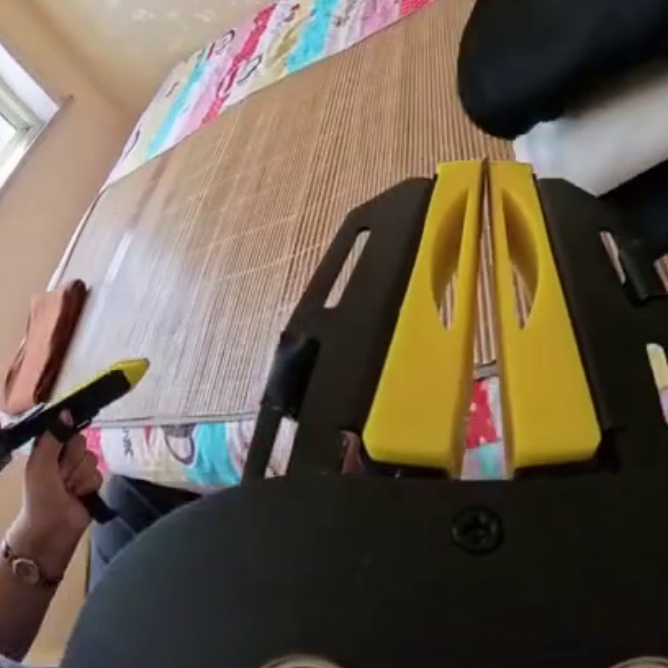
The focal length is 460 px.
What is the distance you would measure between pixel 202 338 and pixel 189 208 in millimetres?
377

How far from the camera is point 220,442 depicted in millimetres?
673

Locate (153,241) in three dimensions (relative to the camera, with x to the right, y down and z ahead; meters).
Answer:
(-0.424, -0.185, 1.041)

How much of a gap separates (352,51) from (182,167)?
0.542 metres

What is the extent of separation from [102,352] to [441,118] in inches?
32.62

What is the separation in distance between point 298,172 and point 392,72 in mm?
248

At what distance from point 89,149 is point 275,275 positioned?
5.898 feet

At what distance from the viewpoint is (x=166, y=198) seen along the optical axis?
3.625 ft

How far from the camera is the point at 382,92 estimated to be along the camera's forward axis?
0.716 metres

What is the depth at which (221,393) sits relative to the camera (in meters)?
0.677

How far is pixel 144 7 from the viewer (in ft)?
5.182

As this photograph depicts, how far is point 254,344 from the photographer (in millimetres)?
665

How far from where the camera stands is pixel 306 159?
30.49 inches

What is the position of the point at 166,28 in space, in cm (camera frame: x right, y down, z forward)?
(-81.3, -120.0, 165.5)

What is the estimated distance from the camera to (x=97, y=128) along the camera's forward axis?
1.979m

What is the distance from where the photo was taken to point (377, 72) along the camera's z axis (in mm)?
757

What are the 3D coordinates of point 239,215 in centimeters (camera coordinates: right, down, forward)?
(-17.9, -20.7, 83.7)
